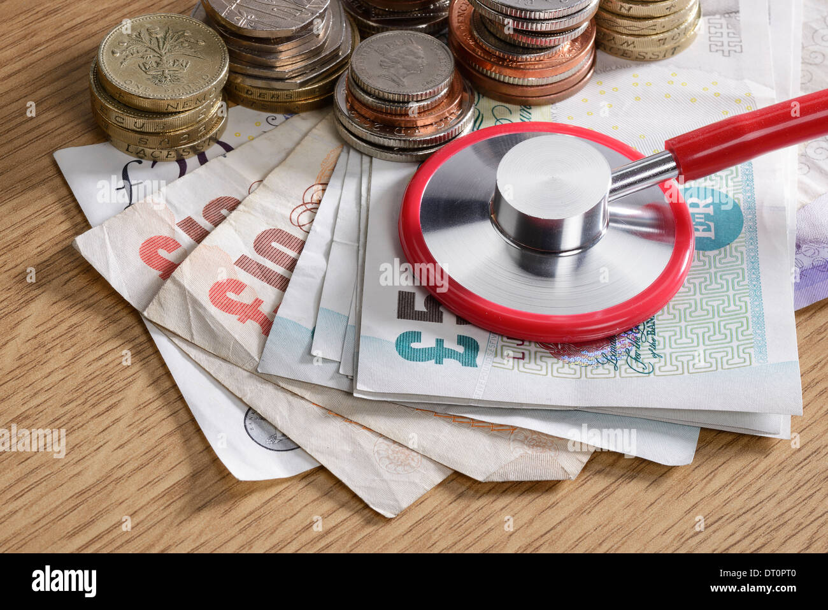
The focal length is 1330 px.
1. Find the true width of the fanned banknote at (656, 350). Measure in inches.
About 2.9 in.
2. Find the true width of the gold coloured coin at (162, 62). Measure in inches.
About 0.9 in.
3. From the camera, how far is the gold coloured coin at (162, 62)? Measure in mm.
It's about 233 mm away.
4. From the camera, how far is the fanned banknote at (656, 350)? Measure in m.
About 0.212 m from the camera.
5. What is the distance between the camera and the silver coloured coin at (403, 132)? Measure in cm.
That's 23.4 cm.
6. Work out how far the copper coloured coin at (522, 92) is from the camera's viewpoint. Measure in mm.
Around 243 mm.
